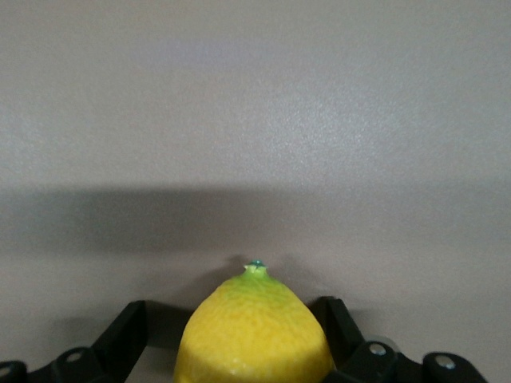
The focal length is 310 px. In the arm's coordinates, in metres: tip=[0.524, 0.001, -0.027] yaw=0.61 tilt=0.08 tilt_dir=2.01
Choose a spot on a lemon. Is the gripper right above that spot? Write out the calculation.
Lemon: at (254, 335)
Spot straight below the gripper: (237, 305)
Offset right in the image ≈ 0.009 m
Offset up in the image ≈ 0.015 m (as if seen from straight overhead; perspective puts the point's pixel below the landing spot)
Image right, in the arm's axes = (cos(yaw), sin(yaw)) = (cos(0.61), sin(0.61)) = (0.820, 0.573)
Image up, in the arm's axes = (-sin(yaw), cos(yaw)) = (-0.573, 0.820)
Move = offset right × image right + offset up × image up = 0.009 × (0.820, 0.573) + 0.015 × (-0.573, 0.820) = (-0.001, 0.017) m
Goal = tip + move = (0.524, 0.001) + (-0.001, 0.017) = (0.523, 0.018) m
Length of the move = √((-0.001)² + 0.017²) = 0.017 m
Lined up (within 0.02 m)? 0.017 < 0.02, so yes
